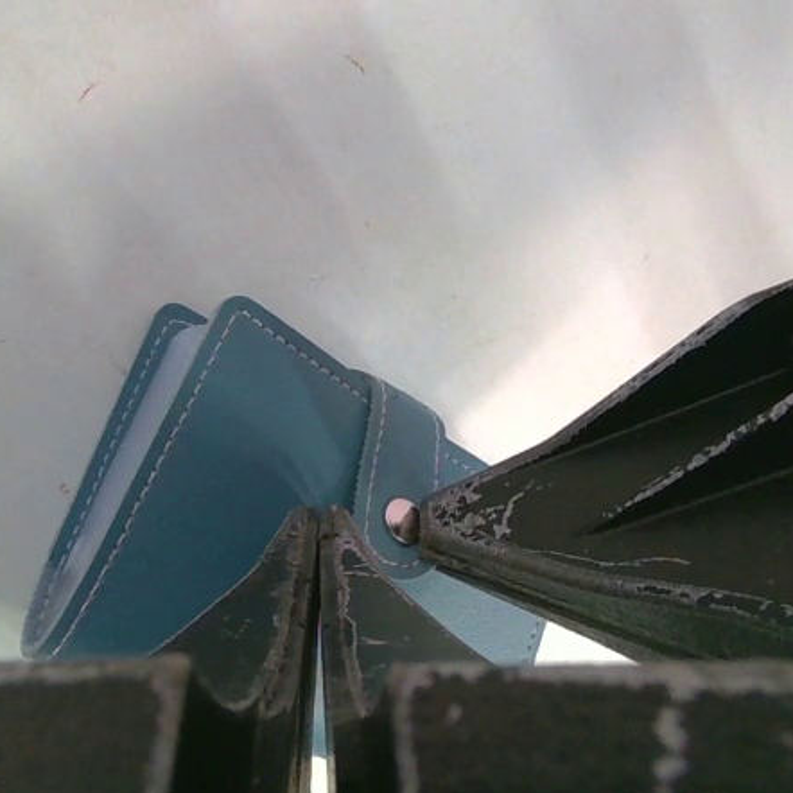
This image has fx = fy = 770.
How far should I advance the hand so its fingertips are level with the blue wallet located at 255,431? approximately 0.4 in
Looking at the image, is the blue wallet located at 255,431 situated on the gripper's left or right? left
